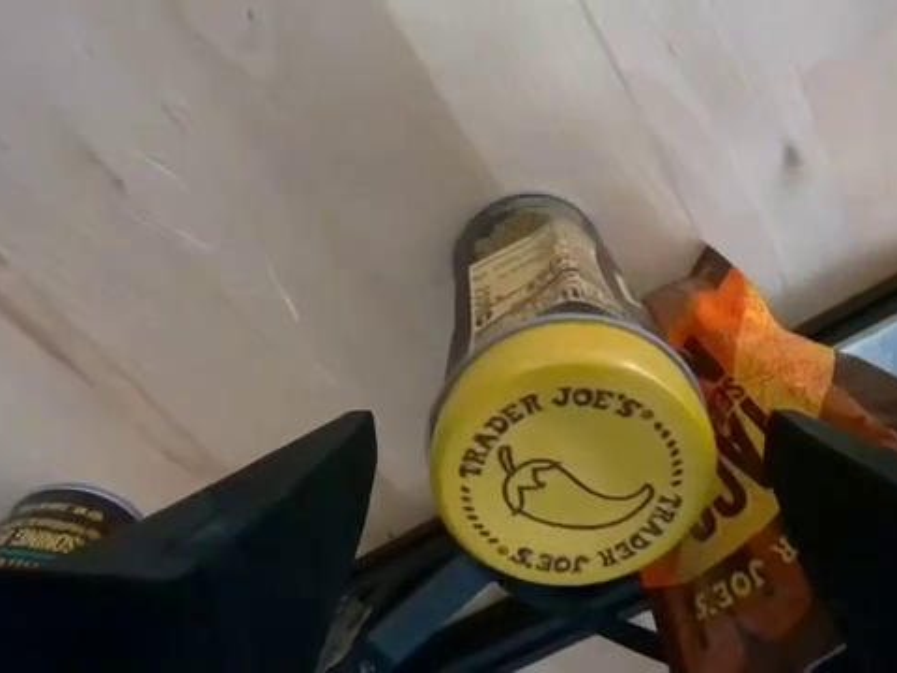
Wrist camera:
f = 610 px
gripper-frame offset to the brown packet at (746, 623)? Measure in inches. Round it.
Right by 2 inches, down by 2 inches and forward by 0 inches.
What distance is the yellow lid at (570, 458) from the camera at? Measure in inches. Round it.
4 inches.
